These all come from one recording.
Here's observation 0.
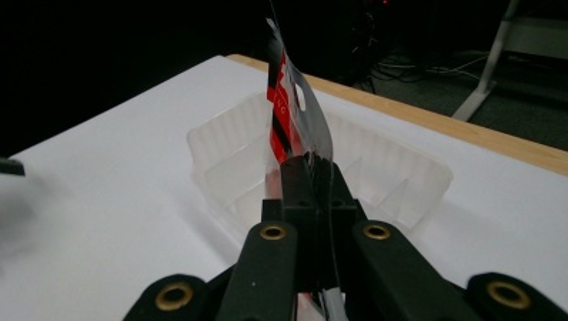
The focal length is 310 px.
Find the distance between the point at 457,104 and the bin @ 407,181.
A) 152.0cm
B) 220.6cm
A
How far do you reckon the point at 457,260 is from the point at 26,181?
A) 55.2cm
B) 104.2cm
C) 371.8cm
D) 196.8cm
A
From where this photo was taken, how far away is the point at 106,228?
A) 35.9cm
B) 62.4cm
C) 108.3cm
A
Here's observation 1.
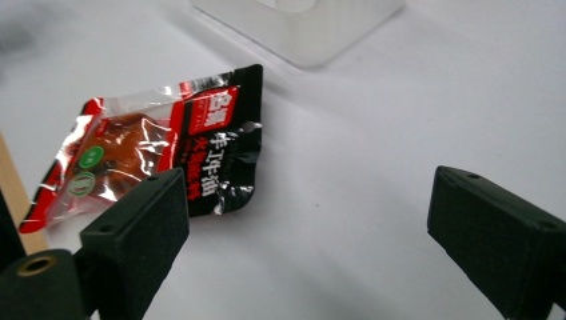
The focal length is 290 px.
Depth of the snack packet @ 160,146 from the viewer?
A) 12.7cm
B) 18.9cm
B
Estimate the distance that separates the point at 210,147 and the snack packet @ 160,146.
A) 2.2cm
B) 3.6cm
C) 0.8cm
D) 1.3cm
B
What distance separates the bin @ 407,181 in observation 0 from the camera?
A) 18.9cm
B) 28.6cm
B
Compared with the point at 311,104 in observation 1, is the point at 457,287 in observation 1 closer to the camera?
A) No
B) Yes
B
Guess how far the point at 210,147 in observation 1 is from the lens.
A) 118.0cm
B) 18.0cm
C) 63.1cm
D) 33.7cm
B
